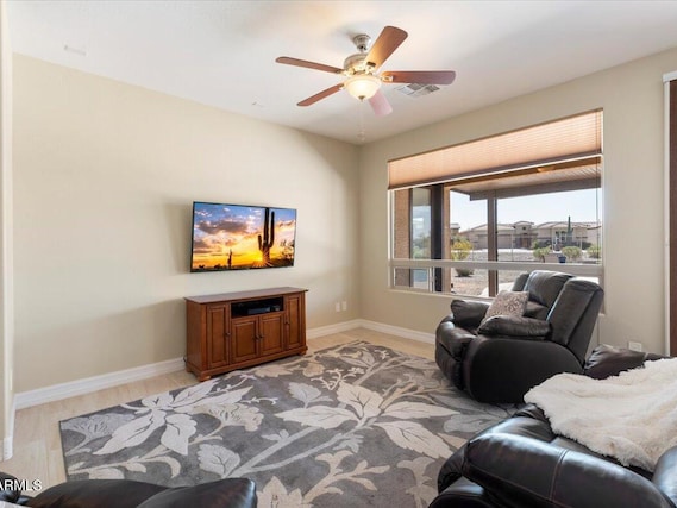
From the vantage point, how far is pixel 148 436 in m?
2.40

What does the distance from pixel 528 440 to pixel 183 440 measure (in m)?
2.20

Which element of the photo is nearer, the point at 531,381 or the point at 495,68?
the point at 531,381

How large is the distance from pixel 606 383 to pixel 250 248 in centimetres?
349

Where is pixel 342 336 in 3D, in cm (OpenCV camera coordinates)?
(5, 117, 500)

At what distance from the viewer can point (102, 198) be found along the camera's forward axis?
10.8 ft

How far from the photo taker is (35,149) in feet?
9.71

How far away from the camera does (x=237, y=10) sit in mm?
2375

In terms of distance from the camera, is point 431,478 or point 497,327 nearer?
point 431,478

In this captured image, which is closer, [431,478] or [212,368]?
[431,478]

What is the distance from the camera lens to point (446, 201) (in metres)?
4.77

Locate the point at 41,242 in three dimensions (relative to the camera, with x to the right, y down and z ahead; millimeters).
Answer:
(-2544, -102, 2989)

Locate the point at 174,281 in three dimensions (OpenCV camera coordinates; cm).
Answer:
(-174, 29, 372)

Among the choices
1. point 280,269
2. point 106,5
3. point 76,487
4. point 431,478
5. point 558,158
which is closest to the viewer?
point 76,487

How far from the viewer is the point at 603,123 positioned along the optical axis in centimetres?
330

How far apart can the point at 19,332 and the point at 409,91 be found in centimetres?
415

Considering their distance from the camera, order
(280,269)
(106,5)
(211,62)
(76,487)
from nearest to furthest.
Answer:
(76,487)
(106,5)
(211,62)
(280,269)

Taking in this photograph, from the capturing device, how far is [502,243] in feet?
13.6

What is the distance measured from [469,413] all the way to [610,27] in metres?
3.08

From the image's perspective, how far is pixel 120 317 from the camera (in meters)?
3.40

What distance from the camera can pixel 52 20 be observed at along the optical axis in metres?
2.48

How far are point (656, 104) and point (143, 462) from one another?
4.72m

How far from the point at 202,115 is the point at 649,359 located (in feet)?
14.1
